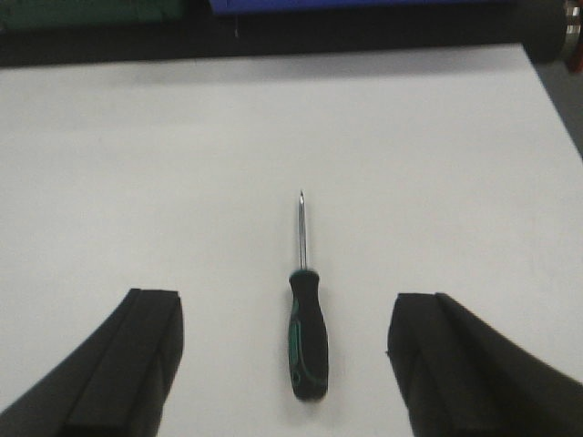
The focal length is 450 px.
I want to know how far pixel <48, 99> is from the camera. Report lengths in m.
0.630
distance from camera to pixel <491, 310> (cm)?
37.2
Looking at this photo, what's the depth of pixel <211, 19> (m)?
0.666
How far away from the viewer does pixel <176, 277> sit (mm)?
424
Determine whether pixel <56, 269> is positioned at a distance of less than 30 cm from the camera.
no
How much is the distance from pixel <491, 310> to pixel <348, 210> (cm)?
15.8
